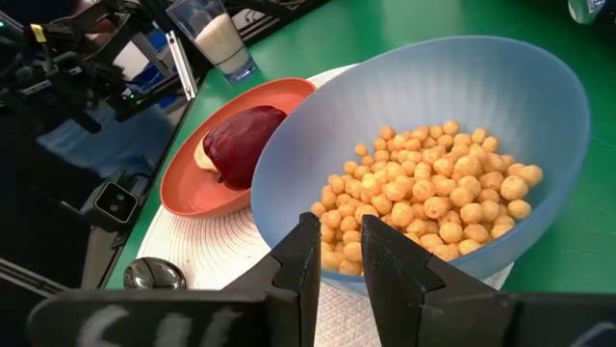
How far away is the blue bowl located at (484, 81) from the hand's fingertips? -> I estimate 14.8 centimetres.
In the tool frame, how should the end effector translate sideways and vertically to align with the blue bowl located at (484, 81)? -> You'd move 9.8 centimetres to the right and 4.3 centimetres up.
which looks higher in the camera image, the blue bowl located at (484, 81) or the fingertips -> In the camera image, the blue bowl located at (484, 81) appears higher than the fingertips.
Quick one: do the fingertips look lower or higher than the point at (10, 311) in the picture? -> In the picture, the fingertips appear higher than the point at (10, 311).
